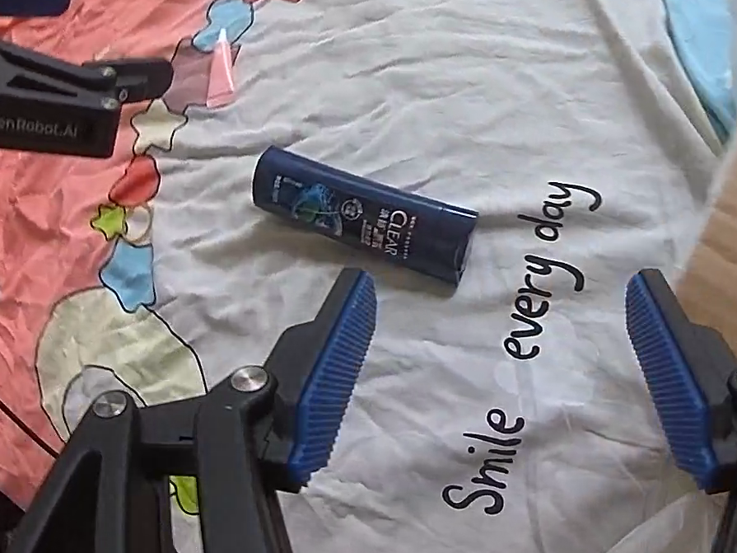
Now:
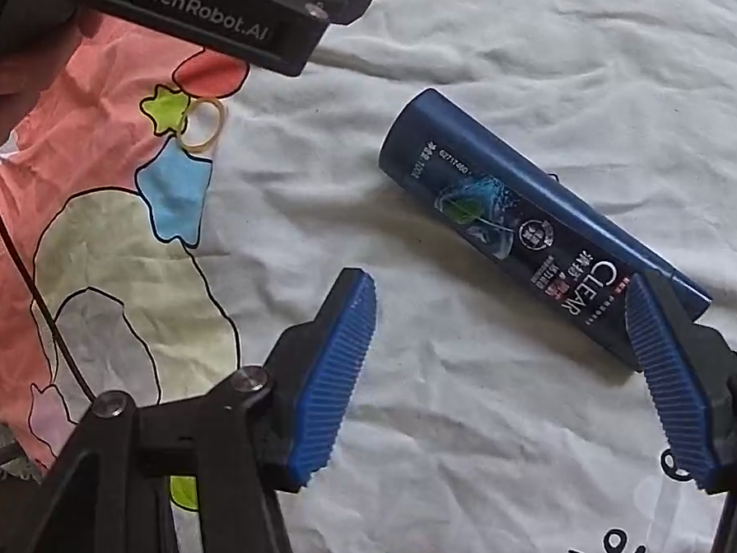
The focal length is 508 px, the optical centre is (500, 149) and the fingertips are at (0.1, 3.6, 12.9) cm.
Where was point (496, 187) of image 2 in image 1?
[320, 188]
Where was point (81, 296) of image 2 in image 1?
[79, 378]
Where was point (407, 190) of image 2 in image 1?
[275, 214]
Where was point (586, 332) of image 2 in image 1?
[408, 266]
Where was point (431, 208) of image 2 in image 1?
[291, 218]
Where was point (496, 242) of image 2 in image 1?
[332, 224]
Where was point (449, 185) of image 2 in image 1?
[295, 198]
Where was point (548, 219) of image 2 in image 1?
[356, 198]
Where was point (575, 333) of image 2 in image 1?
[403, 270]
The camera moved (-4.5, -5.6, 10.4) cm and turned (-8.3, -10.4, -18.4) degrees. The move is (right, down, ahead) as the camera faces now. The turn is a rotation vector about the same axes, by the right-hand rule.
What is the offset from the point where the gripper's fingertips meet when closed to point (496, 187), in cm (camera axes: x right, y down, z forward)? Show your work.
Match in image 1: (320, 188)
Lens distortion: small
With the camera's turn undone = (320, 188) rotated by (8.3, 10.4, 18.4) degrees = (425, 73)
Disparity in y = 73 - 187 = -114 px
Pixels from centre = 73 - 149 = -76 px
Depth = (focal length × move down - pixels from centre × move ahead) / disparity = (508 × (-5.6) - (-76) × 10.4) / (-114) = (-2844.8 - (-790.4)) / (-114) = -2054.4 / (-114) = 18.0 cm
Right of the camera = (x - centre x) × depth / focal length = (496 - 500) × 18.0 / 508 = -0.1 cm
Down from the camera = (y - centre y) × depth / focal length = (187 - 149) × 18.0 / 508 = 1.3 cm
From the fingertips = (right, down, depth) - fingertips = (-0.1, 1.3, 18.0) - (0.1, 3.6, 12.9) = (-0.2, -2.3, 5.1) cm
If I closed now, would that point be between the fingertips? no
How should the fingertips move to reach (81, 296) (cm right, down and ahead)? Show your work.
Match in image 1: (79, 378)
Lens distortion: too large to triangulate
Depth ≈ 20.6 cm
Right of the camera ≈ -23.9 cm
Down from the camera ≈ 8.4 cm
From the fingertips = (right, down, depth) - fingertips = (-23.9, 8.4, 20.6) - (0.1, 3.6, 12.9) = (-24.0, 4.8, 7.7) cm
If I closed now, would that point be between the fingertips? no
